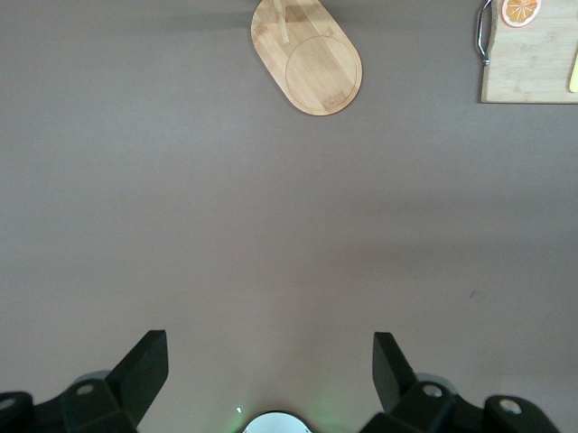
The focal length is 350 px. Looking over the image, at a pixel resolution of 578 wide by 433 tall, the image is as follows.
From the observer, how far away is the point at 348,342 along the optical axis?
68.8cm

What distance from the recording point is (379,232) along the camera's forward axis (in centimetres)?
64.6

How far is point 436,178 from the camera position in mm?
626

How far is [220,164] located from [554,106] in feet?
1.94

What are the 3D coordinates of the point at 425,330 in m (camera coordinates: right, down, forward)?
(0.262, 0.216, 0.681)

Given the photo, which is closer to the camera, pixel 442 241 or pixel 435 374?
pixel 442 241

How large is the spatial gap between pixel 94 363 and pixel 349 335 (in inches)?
20.41

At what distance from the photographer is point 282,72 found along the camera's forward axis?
23.13 inches

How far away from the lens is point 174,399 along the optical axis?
0.72 meters

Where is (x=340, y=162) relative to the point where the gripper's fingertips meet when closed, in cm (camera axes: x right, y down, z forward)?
(9.8, -16.5, 46.0)

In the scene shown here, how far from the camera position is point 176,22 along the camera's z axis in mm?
584

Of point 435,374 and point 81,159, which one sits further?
point 435,374

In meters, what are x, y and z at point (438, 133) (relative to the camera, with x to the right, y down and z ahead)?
(0.257, -0.152, 0.612)

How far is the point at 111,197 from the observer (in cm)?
64.1

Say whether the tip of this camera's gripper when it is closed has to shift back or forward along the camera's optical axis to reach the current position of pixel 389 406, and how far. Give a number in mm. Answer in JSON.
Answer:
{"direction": "back", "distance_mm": 40}

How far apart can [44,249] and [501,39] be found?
0.89 m

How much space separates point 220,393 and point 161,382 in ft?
2.11

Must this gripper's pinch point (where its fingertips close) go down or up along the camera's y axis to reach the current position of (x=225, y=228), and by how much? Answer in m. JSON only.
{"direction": "up", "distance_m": 0.047}

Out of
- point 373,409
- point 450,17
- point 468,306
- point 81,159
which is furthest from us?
point 373,409

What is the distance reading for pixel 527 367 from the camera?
0.69 metres

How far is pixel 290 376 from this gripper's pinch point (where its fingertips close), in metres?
0.60

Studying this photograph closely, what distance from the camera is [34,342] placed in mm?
698

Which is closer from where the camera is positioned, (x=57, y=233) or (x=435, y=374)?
(x=57, y=233)

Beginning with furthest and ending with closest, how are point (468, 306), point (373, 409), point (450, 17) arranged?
point (373, 409) → point (468, 306) → point (450, 17)

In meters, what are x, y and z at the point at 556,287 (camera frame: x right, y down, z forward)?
(0.505, 0.128, 0.661)

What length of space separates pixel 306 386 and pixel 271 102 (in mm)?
556

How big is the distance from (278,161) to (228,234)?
16.3 cm
